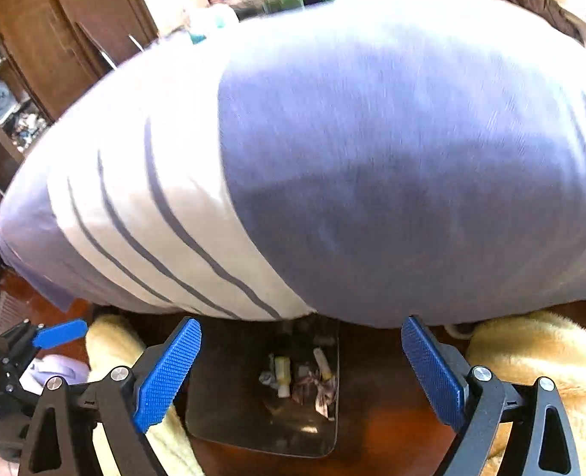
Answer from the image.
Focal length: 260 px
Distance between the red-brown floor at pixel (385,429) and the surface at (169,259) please About 46.5 centimeters.
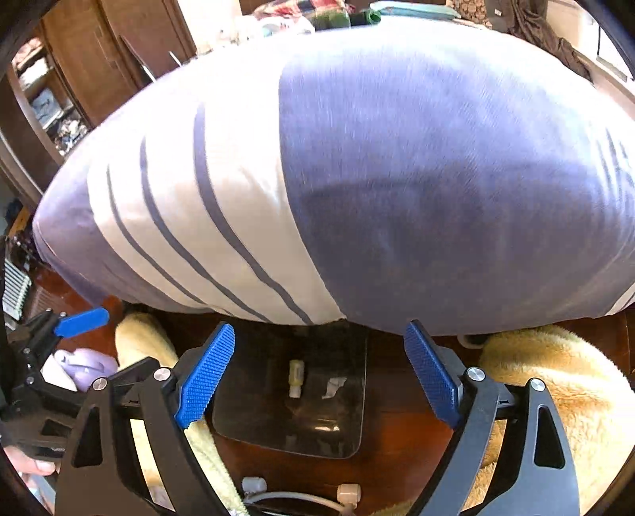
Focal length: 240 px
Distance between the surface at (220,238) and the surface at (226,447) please About 53.2 centimeters.
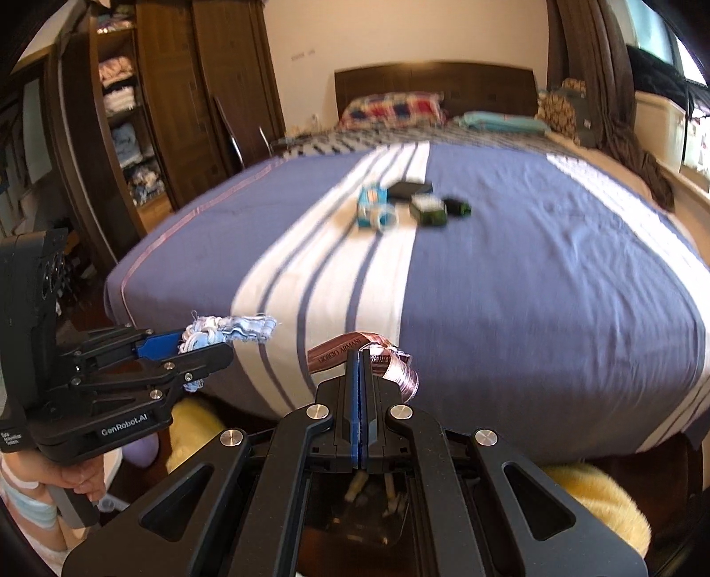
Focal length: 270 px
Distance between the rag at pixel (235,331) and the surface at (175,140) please About 163.0 centimeters.
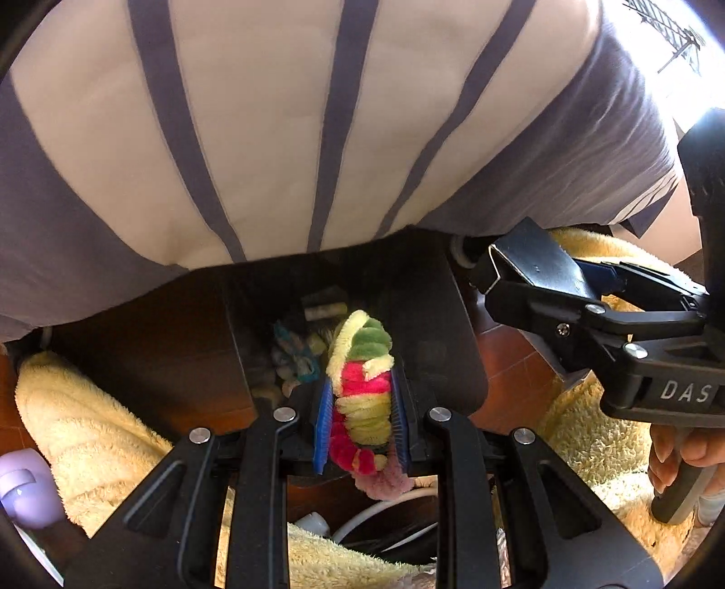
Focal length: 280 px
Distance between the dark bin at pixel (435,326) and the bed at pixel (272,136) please About 19.7 centimeters.
